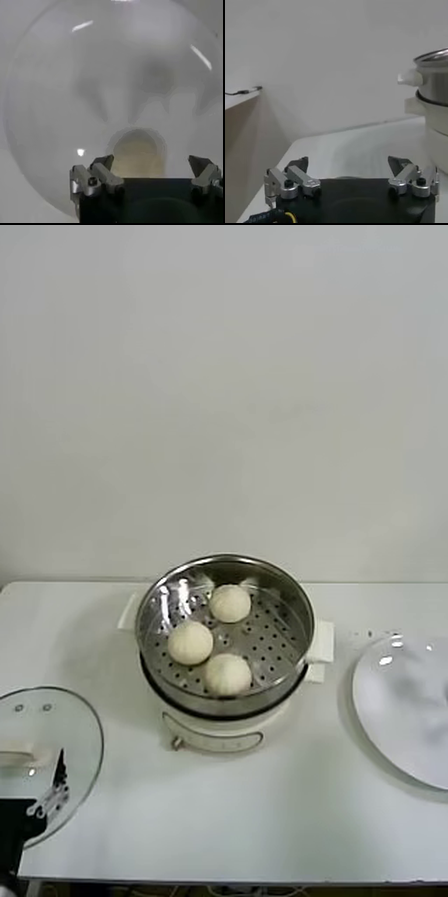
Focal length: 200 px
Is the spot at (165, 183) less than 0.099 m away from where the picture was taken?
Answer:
nope
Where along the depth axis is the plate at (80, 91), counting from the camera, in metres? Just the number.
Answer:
0.289
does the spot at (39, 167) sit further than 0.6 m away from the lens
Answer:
nope
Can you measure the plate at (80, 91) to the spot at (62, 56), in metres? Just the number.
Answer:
0.053
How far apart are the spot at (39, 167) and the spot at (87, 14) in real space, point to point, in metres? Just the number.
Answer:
0.219
